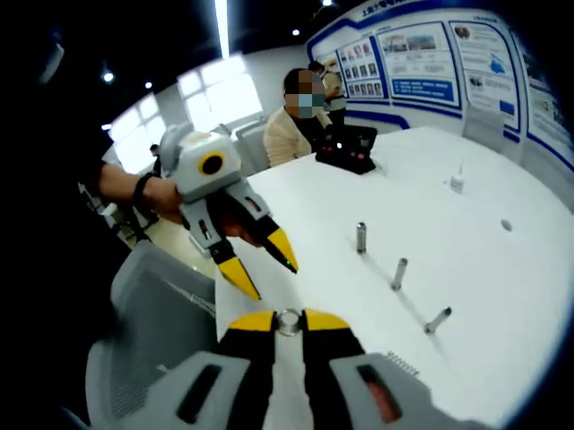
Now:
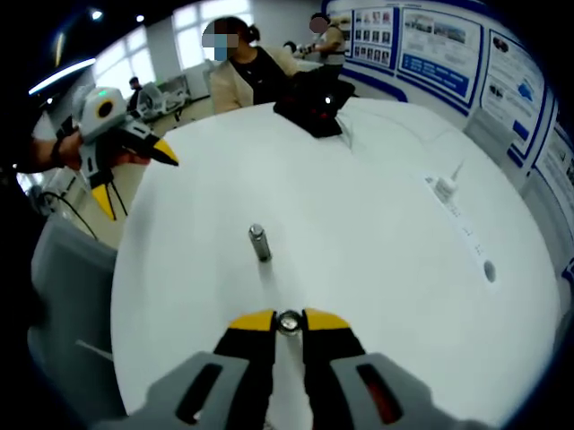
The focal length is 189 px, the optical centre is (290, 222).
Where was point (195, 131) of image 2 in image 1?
[255, 184]
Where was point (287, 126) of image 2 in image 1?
[334, 170]
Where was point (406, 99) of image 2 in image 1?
[407, 123]
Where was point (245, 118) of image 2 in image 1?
[295, 170]
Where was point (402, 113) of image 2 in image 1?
[411, 139]
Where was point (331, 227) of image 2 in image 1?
[395, 226]
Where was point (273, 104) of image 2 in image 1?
[314, 155]
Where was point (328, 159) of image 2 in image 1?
[375, 187]
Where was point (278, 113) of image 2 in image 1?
[320, 161]
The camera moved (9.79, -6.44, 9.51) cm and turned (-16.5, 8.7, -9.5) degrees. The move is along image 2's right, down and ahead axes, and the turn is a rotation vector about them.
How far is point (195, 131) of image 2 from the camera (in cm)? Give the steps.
Match in image 1: (255, 184)
Lens distortion: too large to triangulate
Estimated depth ≈ 44.7 cm
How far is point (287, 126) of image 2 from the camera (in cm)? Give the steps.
Match in image 1: (334, 170)
Lens distortion: too large to triangulate
Estimated depth ≈ 41.0 cm
